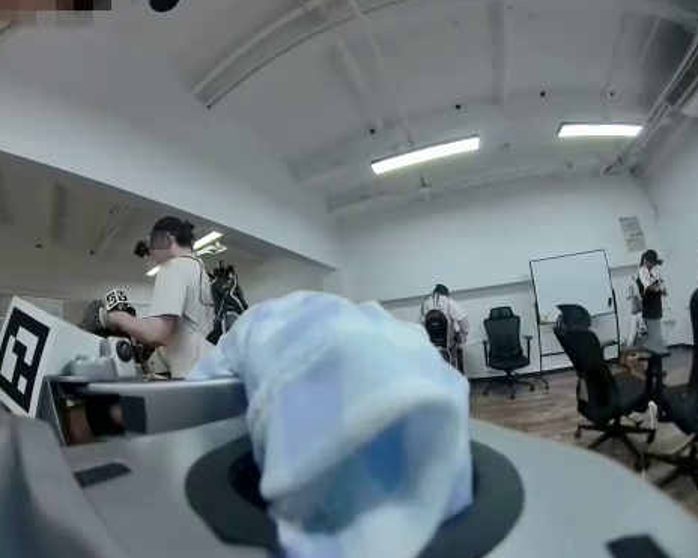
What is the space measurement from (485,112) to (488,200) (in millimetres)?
1368

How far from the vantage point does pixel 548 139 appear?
7.193ft

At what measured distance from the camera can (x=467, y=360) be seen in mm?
2926

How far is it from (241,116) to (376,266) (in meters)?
2.752

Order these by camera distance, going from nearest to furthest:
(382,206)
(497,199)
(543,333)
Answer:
(543,333) → (497,199) → (382,206)

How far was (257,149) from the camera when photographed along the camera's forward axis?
2.358m

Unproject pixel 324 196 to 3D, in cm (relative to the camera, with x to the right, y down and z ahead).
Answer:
(-41.4, -136.4, 366.4)

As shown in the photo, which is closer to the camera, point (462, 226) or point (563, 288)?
point (563, 288)

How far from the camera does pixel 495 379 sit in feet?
8.642

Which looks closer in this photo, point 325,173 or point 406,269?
point 325,173

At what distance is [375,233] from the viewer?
3760mm

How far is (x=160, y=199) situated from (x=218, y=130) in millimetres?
1009

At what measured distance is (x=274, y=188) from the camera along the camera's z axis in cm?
257.4

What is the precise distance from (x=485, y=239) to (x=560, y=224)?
119.7 cm

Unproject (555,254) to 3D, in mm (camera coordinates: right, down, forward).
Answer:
(2936, -404, 2543)

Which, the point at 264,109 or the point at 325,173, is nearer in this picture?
the point at 264,109

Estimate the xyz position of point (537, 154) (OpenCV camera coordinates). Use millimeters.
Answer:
(2637, -1845, 2453)

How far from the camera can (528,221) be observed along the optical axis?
9.097 ft

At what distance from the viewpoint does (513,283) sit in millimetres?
2797

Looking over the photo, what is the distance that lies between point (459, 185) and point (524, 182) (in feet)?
3.421

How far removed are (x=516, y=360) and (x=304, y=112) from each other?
12.255 ft

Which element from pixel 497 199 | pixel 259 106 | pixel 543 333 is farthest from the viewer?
pixel 497 199

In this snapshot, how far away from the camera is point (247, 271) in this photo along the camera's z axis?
4913 millimetres
